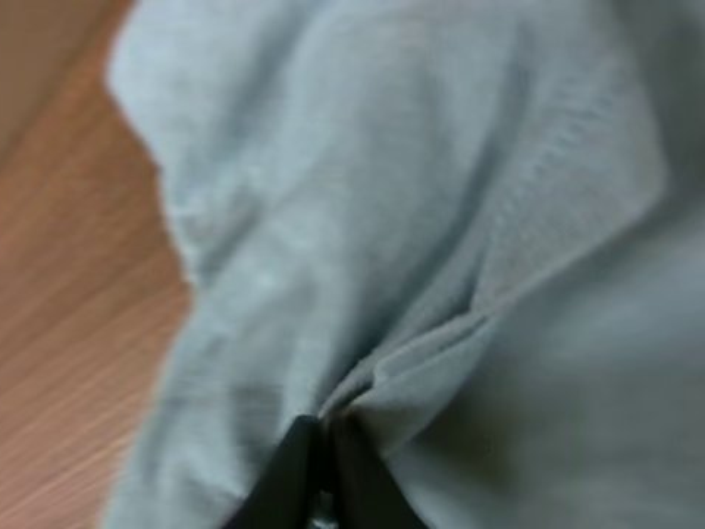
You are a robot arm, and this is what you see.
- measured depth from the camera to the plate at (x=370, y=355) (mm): no plate visible
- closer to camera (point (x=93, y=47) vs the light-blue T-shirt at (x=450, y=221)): light-blue T-shirt at (x=450, y=221)
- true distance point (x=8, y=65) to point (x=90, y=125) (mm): 52
